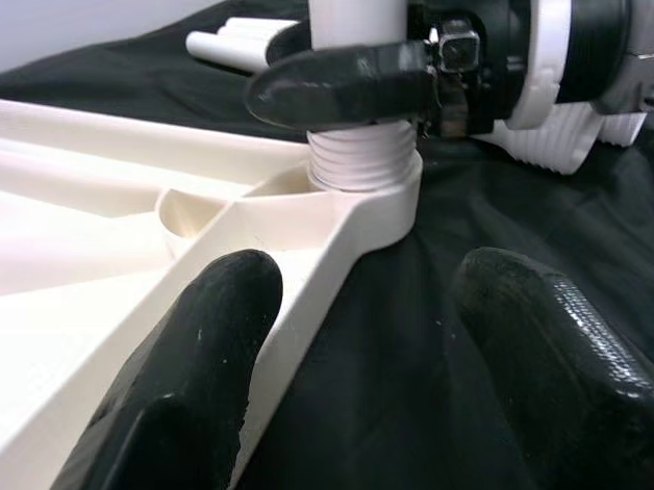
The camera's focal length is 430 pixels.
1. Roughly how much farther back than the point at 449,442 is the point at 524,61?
about 0.9 inches
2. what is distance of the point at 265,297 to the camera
about 3.5 inches
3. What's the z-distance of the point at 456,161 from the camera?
about 8.9 inches
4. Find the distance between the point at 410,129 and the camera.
about 6.3 inches
